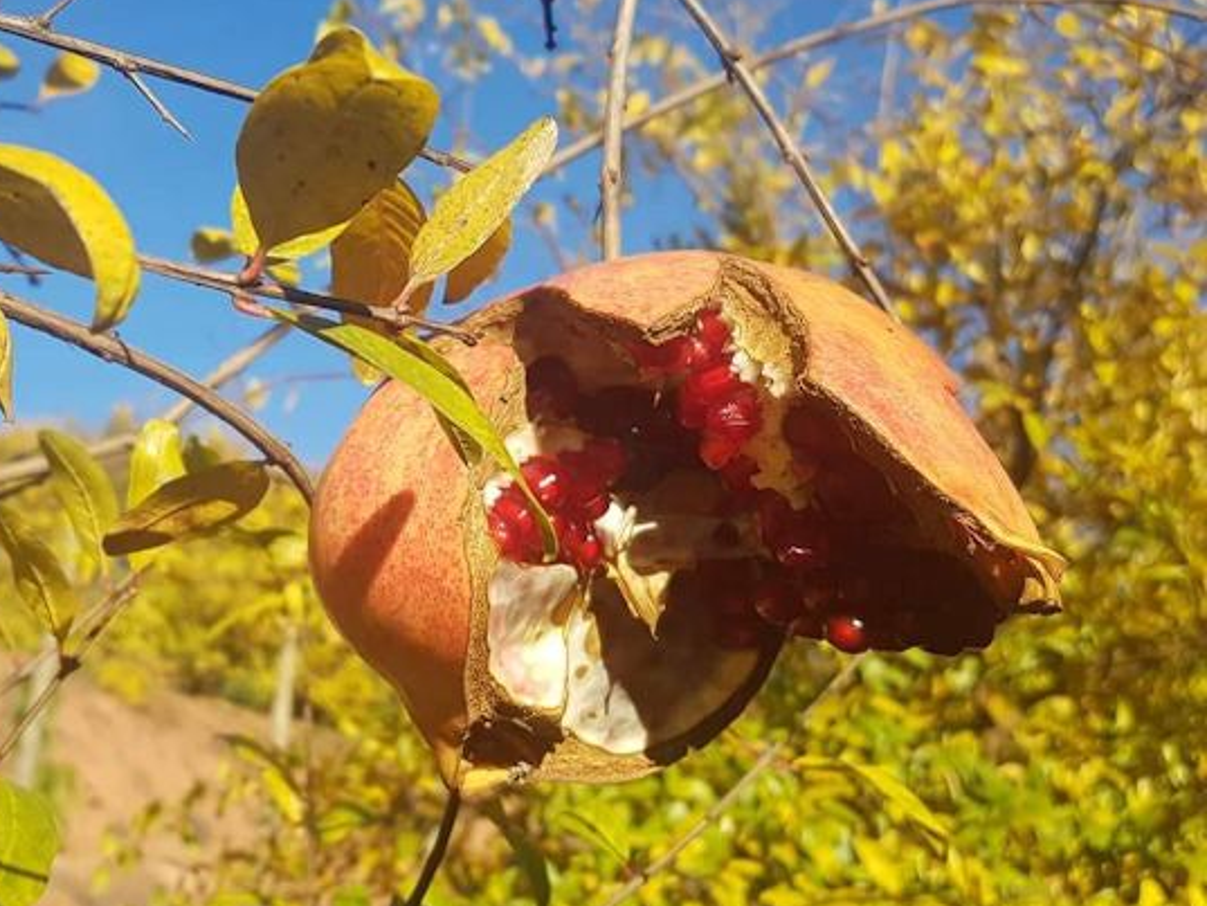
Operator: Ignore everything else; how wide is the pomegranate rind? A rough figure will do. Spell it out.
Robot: Eighty millimetres.
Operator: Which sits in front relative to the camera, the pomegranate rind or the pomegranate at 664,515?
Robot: The pomegranate rind.
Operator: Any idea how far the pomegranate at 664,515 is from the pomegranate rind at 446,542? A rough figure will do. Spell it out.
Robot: Fifty-seven millimetres.
